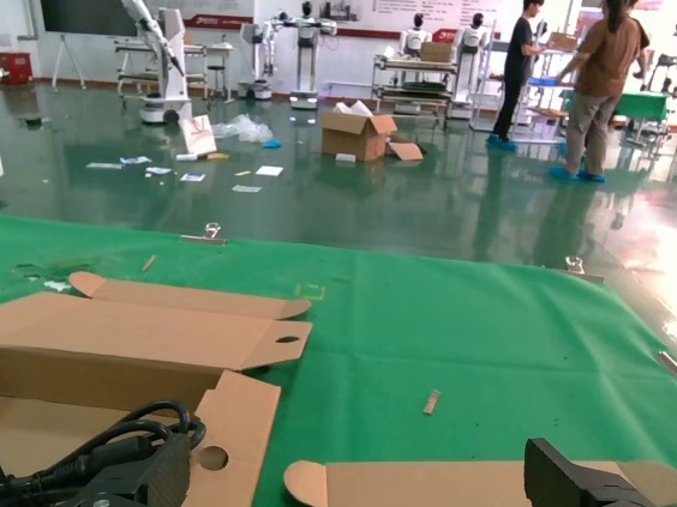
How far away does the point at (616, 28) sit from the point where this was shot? ~335 centimetres
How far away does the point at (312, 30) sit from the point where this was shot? ~540 centimetres
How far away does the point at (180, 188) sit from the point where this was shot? ~326 centimetres
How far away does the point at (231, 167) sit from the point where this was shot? ~374 centimetres
